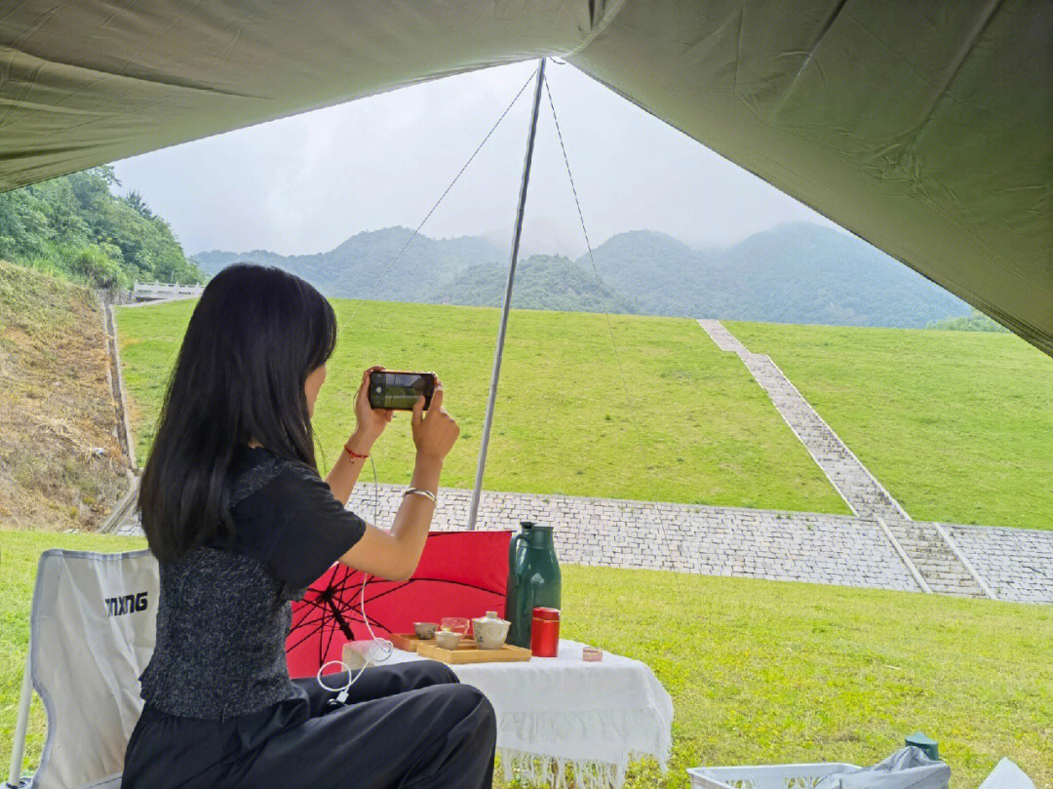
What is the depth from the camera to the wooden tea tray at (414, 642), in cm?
204.3
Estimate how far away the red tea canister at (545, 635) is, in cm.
204.9
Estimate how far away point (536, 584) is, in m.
2.180
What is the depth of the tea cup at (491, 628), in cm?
197.5
